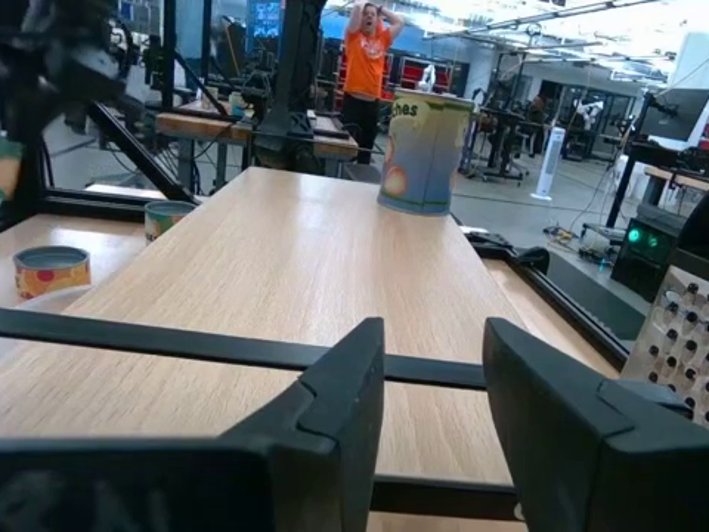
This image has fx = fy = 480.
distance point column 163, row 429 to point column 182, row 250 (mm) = 141
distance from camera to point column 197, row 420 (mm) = 142
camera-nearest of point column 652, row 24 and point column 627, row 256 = point column 627, row 256
